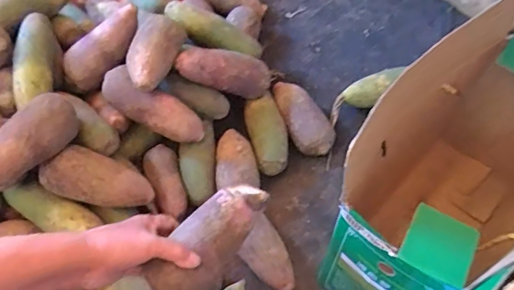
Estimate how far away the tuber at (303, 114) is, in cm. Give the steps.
Edges: (279, 81), (325, 155)
Actual span ≈ 15.2 cm
Apparent span = sqrt((325 - 279)^2 + (155 - 81)^2) = 87 px
Focal length ≈ 470 px
Distance from the camera = focal length * actual span / apparent span = 470 * 15.2 / 87 = 82.1 cm
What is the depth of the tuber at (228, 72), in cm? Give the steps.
Edges: (178, 55), (270, 84)
Actual span ≈ 16.1 cm
Apparent span = sqrt((270 - 178)^2 + (84 - 55)^2) = 96 px
Distance from the camera = focal length * actual span / apparent span = 470 * 16.1 / 96 = 78.8 cm
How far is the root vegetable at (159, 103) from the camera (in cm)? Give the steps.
Edges: (104, 76), (202, 138)
Actual span ≈ 18.2 cm
Apparent span = sqrt((202 - 104)^2 + (138 - 76)^2) = 116 px
Distance from the camera = focal length * actual span / apparent span = 470 * 18.2 / 116 = 73.7 cm
